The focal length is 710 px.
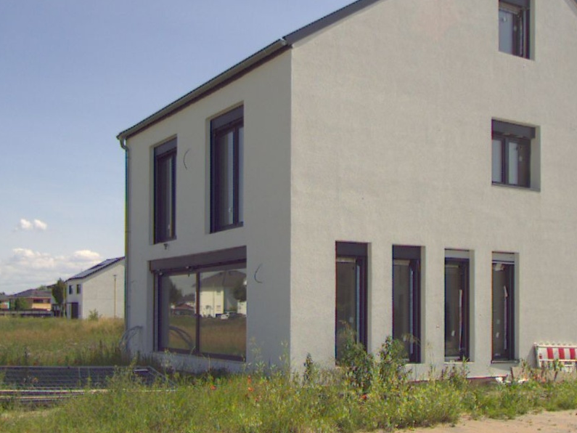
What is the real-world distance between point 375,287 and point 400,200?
1768 mm

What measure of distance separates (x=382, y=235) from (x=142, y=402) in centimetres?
761

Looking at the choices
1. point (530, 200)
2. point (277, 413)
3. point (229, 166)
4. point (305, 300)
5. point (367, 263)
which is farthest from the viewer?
point (530, 200)

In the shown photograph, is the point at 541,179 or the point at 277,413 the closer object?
the point at 277,413

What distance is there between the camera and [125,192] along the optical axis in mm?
19331

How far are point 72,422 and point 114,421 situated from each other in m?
0.55

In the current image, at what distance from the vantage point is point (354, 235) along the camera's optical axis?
13800 mm

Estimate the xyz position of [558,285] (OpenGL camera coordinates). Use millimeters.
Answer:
(6187, -1560, -17117)

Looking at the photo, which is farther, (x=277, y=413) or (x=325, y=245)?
(x=325, y=245)

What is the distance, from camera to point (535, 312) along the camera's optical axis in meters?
16.6

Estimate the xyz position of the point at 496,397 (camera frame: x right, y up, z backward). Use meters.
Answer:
(2.87, -2.41, -10.06)

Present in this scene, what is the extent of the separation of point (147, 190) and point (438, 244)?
7549 mm

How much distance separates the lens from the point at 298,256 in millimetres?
12998

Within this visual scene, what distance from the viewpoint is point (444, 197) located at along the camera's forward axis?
1527 centimetres

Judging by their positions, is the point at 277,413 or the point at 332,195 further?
the point at 332,195

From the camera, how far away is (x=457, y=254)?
50.7 ft

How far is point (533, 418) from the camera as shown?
29.1 feet

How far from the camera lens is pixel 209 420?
7894 millimetres

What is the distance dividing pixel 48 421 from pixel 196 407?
5.90 feet

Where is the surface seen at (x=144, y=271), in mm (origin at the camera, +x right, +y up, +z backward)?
(-3728, -1348, -18223)

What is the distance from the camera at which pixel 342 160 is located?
45.2 feet

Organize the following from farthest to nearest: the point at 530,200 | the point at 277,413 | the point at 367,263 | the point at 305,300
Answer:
1. the point at 530,200
2. the point at 367,263
3. the point at 305,300
4. the point at 277,413

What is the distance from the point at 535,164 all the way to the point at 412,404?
1002 cm
